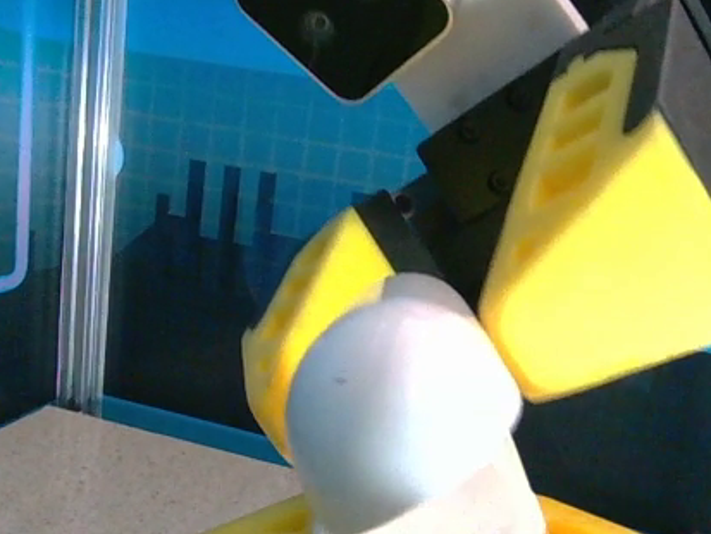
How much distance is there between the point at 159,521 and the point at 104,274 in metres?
0.330

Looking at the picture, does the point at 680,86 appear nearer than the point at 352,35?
Yes

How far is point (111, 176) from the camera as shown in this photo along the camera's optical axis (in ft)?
2.607

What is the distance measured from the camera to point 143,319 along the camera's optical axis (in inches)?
32.43

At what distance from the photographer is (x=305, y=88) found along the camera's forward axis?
2.355ft

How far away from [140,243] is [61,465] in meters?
0.262

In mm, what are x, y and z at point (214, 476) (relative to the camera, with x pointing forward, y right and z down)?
(683, -141, 211)

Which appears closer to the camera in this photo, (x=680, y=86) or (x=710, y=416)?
(x=680, y=86)

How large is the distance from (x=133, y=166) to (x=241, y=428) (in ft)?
1.076

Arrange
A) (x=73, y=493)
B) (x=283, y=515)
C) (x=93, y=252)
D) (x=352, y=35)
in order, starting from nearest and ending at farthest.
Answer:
1. (x=283, y=515)
2. (x=352, y=35)
3. (x=73, y=493)
4. (x=93, y=252)

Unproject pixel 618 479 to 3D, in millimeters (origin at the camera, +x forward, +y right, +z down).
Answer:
(675, 277, 224)

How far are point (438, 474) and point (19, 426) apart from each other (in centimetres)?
78.7

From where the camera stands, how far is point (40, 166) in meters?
0.746

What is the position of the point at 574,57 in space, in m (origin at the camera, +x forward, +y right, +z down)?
(0.128, 0.042, -0.041)

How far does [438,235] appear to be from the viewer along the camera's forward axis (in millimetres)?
189

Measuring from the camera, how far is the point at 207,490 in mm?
656

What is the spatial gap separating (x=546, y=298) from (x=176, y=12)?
74.8 centimetres

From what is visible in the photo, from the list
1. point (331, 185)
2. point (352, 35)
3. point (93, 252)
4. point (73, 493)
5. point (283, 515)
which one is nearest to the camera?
point (283, 515)

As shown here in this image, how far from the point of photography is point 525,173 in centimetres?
10.6

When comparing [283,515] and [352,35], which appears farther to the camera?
[352,35]

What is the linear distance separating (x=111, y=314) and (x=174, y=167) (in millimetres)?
201

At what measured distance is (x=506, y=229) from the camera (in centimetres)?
9.9

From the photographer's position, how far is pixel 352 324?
0.061 meters
